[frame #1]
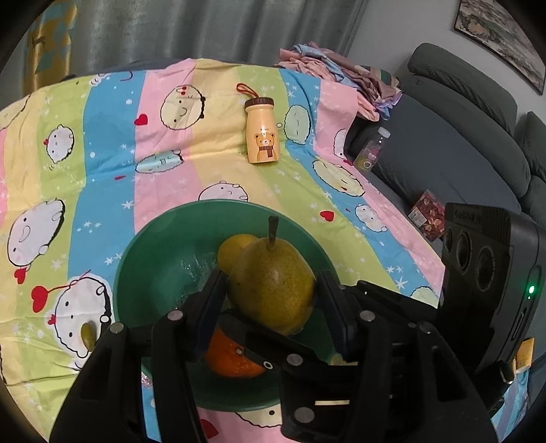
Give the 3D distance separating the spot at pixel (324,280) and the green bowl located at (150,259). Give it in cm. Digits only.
17.3
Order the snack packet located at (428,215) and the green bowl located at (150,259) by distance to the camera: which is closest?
green bowl
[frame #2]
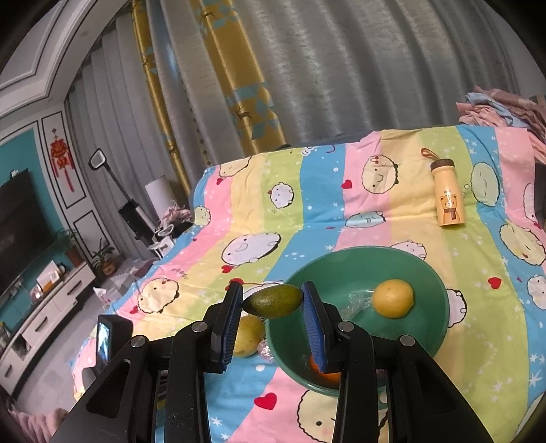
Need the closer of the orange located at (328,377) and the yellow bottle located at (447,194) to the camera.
orange
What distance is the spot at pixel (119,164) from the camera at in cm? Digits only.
139.1
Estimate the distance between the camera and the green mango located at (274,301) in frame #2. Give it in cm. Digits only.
10.8
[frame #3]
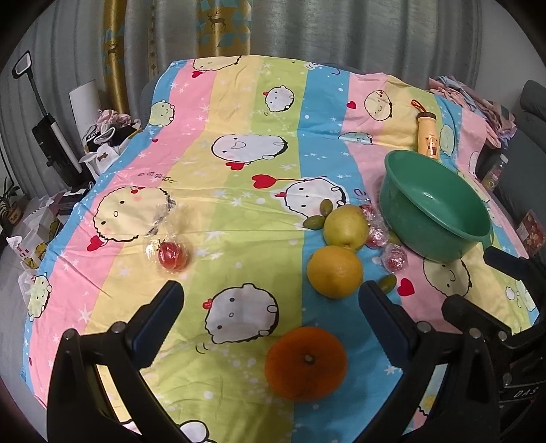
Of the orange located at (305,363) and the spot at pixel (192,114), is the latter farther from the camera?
yes
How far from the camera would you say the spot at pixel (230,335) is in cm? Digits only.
17.2
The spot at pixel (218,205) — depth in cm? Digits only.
29.9
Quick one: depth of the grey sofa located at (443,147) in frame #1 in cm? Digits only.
48.8
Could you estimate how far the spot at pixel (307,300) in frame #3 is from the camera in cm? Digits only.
20.3
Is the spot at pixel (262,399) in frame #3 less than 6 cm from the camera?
no
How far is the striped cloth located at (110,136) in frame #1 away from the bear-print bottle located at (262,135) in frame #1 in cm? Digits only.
31.1
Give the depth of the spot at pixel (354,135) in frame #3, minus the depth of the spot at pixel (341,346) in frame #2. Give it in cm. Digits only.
44.5
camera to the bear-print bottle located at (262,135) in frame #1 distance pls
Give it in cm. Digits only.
39.0
